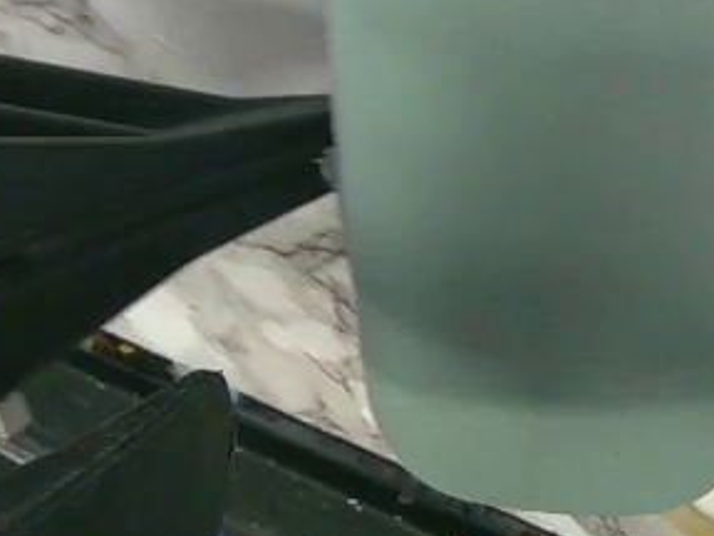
### The point at <202, 311> vs the point at <211, 472>, which is nearer the lens? Answer in JSON.
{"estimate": "point at <211, 472>"}

### Measure how far the point at <130, 370> and the point at <541, 93> are from each other. In metres, please. Answer in JSON.
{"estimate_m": 0.250}

### Taking depth into account, what's the distance between the point at <21, 264> and the point at <211, 472>? In metres, please. Answer in JSON.
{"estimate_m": 0.040}

### Could you check which is nearer to the camera, the point at <130, 370> or the point at <70, 83>? Answer in JSON.
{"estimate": "point at <70, 83>"}

### Find the distance between the point at <541, 93> and the camera. In metres, please. Answer in JSON.
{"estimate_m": 0.122}

